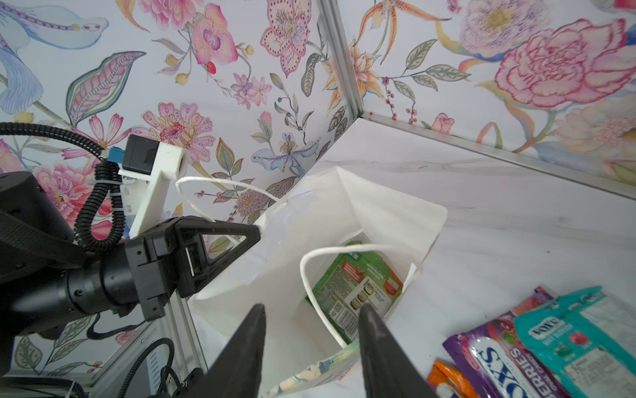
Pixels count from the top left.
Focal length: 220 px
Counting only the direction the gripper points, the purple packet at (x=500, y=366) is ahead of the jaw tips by 9 centimetres.
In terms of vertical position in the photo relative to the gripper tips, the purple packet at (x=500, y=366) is further down.
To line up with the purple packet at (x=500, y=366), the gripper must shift right.
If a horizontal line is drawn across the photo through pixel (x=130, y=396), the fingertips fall above it.
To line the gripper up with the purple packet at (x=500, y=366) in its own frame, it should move 25 centimetres to the right and 23 centimetres down.
